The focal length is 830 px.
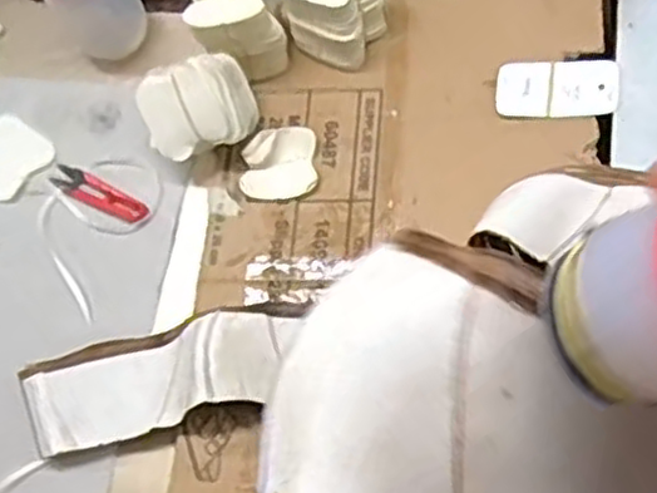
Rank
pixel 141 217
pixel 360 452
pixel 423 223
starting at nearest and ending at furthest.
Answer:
1. pixel 360 452
2. pixel 423 223
3. pixel 141 217

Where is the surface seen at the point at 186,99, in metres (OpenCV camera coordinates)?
(-0.108, -0.118, 0.719)

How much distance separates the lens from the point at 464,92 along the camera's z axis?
718 millimetres

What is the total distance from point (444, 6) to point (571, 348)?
2.034ft

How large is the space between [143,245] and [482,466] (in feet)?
1.876

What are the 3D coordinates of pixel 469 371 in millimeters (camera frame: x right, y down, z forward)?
(37, 33, 213)

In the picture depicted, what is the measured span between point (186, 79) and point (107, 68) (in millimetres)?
144

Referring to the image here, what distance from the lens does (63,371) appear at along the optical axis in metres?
0.711

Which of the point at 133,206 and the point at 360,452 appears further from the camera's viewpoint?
the point at 133,206

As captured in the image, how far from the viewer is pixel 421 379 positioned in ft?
0.718

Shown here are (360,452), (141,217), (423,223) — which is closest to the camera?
(360,452)

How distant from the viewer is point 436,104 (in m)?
0.725

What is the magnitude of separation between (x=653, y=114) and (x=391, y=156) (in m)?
0.224

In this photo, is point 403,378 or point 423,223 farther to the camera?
point 423,223

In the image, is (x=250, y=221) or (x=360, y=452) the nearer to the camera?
(x=360, y=452)

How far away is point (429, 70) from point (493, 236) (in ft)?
0.904

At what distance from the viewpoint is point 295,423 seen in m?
0.230

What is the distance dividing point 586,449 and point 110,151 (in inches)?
25.16

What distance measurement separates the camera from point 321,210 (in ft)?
2.367

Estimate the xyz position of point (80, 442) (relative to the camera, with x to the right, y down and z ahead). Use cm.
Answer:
(-17.8, 14.8, 68.5)

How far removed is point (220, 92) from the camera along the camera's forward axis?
713 millimetres

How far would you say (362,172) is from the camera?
2.378 ft

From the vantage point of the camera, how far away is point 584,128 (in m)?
0.666
